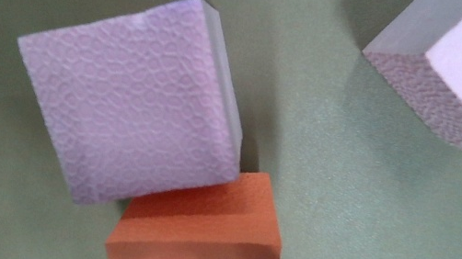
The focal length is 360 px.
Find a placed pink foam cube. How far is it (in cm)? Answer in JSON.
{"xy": [135, 95], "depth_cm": 11.5}
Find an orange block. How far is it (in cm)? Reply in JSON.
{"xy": [194, 253], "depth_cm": 11.6}
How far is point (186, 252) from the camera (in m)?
0.116
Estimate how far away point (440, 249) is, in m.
0.190
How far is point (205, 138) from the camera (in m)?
0.117
